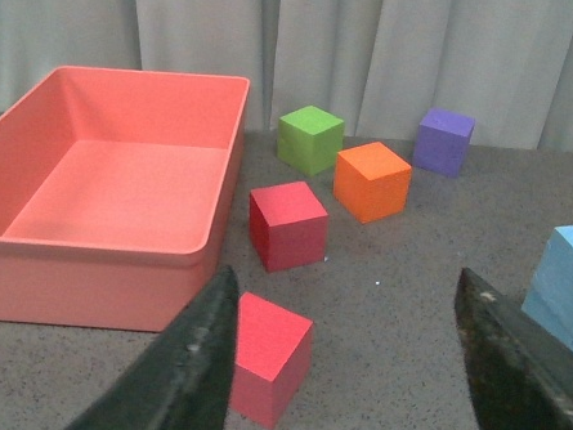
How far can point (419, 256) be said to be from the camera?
1.758 ft

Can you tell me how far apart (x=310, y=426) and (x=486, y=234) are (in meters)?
0.311

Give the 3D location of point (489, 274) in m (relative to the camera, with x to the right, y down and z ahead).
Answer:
(0.206, 0.060, 0.519)

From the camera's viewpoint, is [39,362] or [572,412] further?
[39,362]

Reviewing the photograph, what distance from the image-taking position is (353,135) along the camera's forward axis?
0.748m

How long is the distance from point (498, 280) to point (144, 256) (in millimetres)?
346

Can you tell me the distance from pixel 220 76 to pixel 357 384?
0.405 meters

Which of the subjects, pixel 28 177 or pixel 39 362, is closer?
pixel 39 362

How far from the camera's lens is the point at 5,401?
1.255ft

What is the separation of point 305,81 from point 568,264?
0.424 meters

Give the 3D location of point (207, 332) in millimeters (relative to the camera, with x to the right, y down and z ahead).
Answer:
(-12, 18, 79)

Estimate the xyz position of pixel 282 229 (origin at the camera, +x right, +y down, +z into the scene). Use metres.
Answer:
(-0.003, 0.013, 0.476)

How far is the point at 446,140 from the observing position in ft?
2.113

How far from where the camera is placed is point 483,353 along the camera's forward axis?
0.287 feet

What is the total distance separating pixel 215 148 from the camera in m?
0.689

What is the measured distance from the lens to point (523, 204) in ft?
2.044

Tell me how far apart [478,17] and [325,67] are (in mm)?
203

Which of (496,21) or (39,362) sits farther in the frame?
(496,21)

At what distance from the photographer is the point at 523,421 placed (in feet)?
0.253

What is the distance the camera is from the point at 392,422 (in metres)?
0.383

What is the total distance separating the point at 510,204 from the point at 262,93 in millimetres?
359

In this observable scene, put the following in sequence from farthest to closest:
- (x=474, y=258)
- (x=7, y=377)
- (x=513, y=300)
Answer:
(x=474, y=258) > (x=513, y=300) > (x=7, y=377)

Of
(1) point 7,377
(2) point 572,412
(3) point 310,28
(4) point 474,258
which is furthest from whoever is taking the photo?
(3) point 310,28
